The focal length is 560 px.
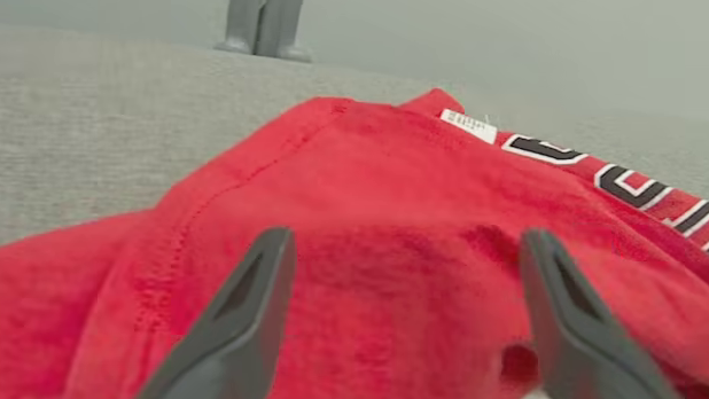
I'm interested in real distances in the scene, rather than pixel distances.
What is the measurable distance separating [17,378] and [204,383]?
0.101 m

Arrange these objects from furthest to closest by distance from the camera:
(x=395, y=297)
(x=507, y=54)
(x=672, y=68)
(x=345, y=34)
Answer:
(x=672, y=68) > (x=507, y=54) > (x=345, y=34) > (x=395, y=297)

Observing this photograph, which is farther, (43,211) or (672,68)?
(672,68)

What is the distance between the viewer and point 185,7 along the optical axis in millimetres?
590

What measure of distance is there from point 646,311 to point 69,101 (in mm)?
245

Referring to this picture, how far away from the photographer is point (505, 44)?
0.720m

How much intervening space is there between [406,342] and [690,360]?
0.102 m

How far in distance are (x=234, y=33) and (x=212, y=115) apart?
38.7 cm

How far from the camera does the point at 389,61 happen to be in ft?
2.269

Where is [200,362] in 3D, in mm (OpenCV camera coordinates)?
(-20, 22, 74)

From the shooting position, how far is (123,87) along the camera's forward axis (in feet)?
0.890

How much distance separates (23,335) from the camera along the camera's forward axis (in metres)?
0.153

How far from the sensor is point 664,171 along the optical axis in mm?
367

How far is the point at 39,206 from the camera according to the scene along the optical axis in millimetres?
196

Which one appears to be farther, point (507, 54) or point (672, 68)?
point (672, 68)

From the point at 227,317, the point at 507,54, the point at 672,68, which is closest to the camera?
the point at 227,317

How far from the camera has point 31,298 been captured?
15.9 cm

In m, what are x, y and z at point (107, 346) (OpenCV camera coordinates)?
(-0.063, 0.038, 0.146)

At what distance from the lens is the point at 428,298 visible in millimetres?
162

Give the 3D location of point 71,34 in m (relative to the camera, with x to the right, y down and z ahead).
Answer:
(-0.147, -0.086, 0.302)

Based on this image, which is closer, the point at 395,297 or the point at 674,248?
the point at 395,297

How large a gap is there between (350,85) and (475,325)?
0.214m

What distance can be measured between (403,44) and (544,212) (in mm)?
513
